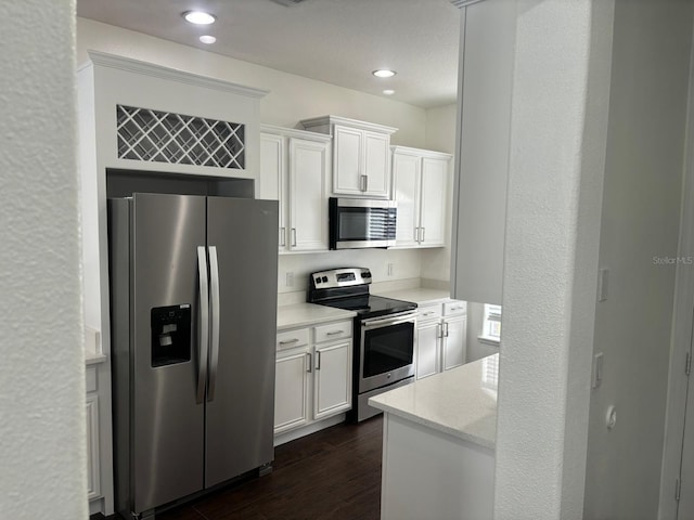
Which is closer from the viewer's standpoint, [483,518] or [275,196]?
[483,518]

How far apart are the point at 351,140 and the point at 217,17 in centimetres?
156

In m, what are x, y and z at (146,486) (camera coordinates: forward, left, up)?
(2.70, 1.01, -1.15)

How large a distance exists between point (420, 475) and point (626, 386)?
816 mm

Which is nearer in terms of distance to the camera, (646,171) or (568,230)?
(568,230)

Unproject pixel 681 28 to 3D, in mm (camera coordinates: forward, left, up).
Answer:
(2133, -1337, 925)

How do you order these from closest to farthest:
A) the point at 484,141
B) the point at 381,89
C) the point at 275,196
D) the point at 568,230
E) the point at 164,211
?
the point at 568,230 → the point at 484,141 → the point at 164,211 → the point at 275,196 → the point at 381,89

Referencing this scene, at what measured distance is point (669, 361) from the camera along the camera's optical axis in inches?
92.2

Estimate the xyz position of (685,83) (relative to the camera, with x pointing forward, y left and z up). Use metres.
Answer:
(2.22, -1.41, 0.73)

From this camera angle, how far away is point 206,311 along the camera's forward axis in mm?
2775

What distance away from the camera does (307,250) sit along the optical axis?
4.00 m

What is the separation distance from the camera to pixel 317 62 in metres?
3.79

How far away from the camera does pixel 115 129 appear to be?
2.65 m

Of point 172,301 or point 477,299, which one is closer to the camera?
point 477,299

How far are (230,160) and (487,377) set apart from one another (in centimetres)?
188

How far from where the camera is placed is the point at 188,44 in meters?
3.49

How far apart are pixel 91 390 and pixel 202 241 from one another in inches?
36.6

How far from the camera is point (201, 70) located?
3611 millimetres

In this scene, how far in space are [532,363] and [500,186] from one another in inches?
23.8

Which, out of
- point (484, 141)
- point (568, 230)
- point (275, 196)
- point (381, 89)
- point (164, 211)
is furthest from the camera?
point (381, 89)

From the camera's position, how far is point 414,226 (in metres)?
4.97

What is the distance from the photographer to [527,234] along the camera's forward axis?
1473 millimetres

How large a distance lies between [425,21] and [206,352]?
216cm
